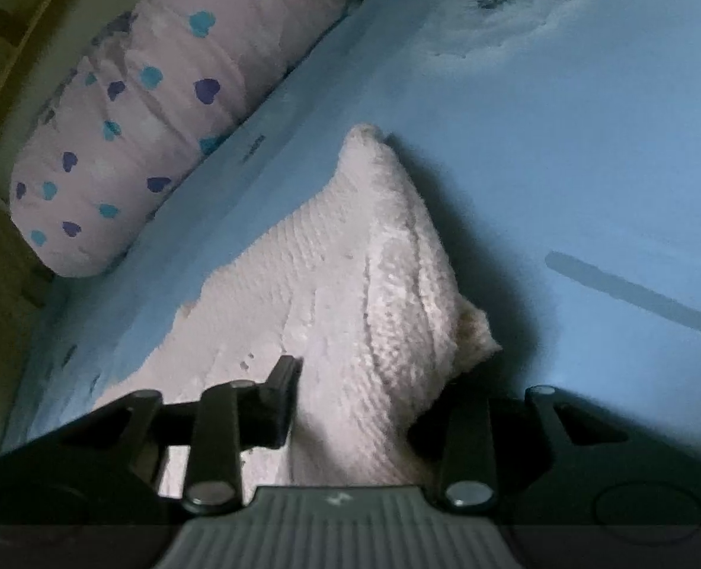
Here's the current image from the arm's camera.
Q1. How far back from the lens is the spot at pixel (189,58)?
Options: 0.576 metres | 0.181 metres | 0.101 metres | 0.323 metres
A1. 0.576 metres

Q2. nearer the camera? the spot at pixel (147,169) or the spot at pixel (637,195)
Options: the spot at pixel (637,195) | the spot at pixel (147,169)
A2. the spot at pixel (637,195)

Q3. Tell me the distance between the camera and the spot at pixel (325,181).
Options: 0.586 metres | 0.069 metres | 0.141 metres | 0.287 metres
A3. 0.287 metres

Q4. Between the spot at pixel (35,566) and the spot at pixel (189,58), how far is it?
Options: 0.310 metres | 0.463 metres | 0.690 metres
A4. 0.690 metres

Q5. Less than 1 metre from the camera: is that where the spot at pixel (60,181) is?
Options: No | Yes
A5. Yes

